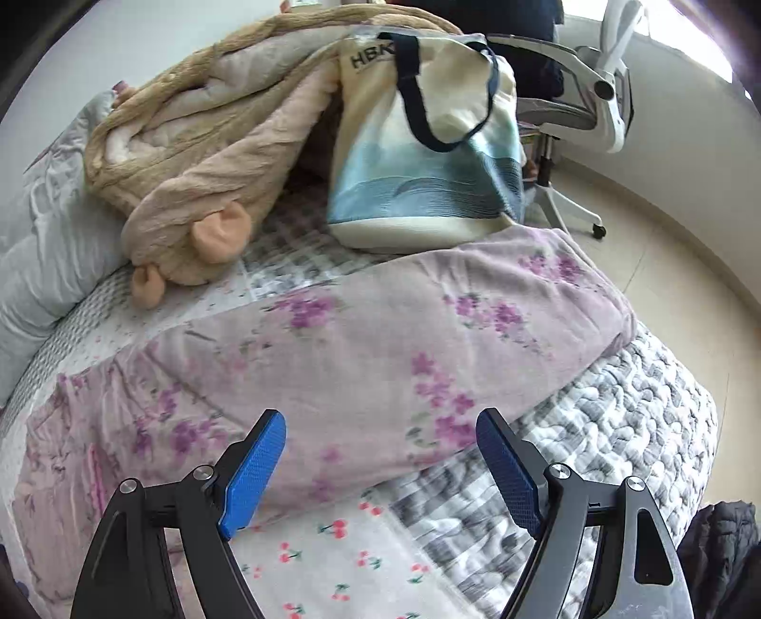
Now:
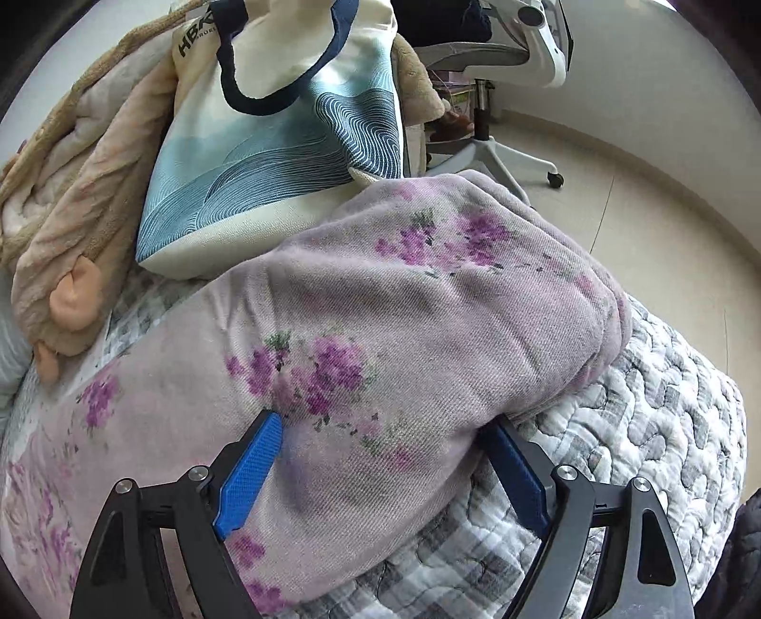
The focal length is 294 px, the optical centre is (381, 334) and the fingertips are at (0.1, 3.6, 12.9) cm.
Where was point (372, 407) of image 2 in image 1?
[531, 335]
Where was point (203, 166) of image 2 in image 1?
[385, 171]
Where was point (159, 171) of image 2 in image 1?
[352, 162]
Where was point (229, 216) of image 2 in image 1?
[413, 216]
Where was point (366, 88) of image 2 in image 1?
[504, 155]
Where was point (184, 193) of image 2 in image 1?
[370, 185]
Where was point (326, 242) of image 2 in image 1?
[493, 252]
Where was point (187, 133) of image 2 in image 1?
[373, 140]
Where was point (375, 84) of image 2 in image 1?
[511, 155]
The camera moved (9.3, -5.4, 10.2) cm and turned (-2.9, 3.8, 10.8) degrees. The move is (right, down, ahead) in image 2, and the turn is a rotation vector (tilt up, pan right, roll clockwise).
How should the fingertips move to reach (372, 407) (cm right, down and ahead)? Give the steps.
In image 1: (531, 335)
Lens distortion: too large to triangulate
Depth by eye ≈ 9.6 cm
Right of the camera = (x - centre x) · depth / focal length = (372 - 381) · 9.6 / 294 = -0.3 cm
Down from the camera = (y - centre y) · depth / focal length = (407 - 334) · 9.6 / 294 = 2.4 cm
From the fingertips = (right, down, depth) - fingertips = (-0.3, 2.4, 9.6) - (0.1, 3.6, 12.9) = (-0.4, -1.2, -3.3) cm
Between the fingers? no
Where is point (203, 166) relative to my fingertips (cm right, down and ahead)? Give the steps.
In image 1: (385, 171)
Lens distortion: too large to triangulate
Depth by eye ≈ 17.1 cm
Right of the camera ≈ -14.0 cm
Down from the camera ≈ -13.2 cm
From the fingertips = (right, down, depth) - fingertips = (-14.0, -13.2, 17.1) - (0.1, 3.6, 12.9) = (-14.1, -16.8, 4.2) cm
Between the fingers? no
